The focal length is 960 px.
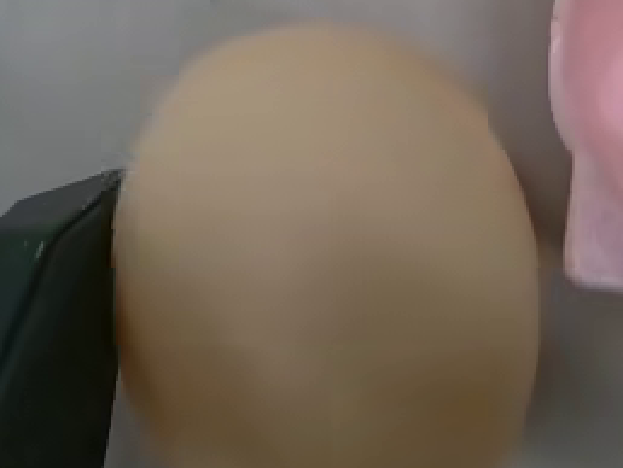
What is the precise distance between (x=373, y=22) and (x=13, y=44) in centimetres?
4.3

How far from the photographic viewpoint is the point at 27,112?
0.358 ft

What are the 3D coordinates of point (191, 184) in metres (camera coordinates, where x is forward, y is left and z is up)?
(0.087, 0.011, 0.005)

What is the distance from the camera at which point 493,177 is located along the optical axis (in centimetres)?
9.4

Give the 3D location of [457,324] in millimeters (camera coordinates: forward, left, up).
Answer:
(88, -13, -8)

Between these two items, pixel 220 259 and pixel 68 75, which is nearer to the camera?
pixel 220 259

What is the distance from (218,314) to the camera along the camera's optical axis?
0.09 meters

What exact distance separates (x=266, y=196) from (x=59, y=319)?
20 millimetres

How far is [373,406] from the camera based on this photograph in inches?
3.42

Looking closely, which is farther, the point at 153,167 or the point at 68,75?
the point at 68,75

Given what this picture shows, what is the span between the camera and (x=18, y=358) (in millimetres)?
70

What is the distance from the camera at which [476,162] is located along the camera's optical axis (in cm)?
9.2

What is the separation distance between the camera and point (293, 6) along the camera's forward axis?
114 mm

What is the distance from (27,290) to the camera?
0.245 feet

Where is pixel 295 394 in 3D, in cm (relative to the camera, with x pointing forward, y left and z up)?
(8.6, 0.1, -1.4)

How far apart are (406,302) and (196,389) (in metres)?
0.02

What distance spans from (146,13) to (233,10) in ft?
0.03

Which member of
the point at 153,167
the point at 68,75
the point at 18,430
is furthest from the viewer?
the point at 68,75

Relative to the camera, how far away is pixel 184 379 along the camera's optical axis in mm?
89

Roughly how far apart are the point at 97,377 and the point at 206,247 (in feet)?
0.05

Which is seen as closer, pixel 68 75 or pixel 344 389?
pixel 344 389

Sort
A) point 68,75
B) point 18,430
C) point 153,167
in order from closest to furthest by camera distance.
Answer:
1. point 18,430
2. point 153,167
3. point 68,75
